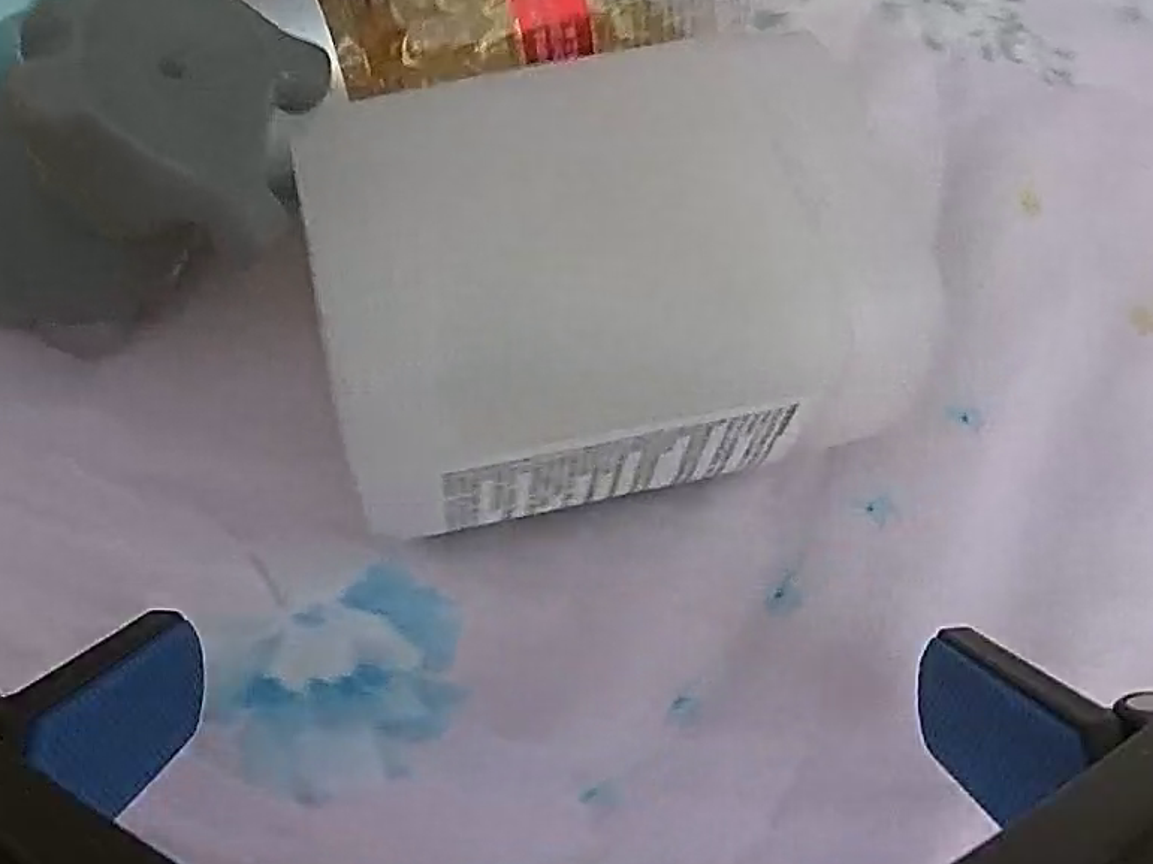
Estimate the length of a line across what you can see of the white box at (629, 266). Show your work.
Actual size ≈ 6.5 cm
Edges: (592, 57), (670, 487)
Size in the image = √((670 - 592)² + (487 - 57)²) = 437 px
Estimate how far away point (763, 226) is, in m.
0.15
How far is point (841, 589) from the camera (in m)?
0.17
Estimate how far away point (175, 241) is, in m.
0.16
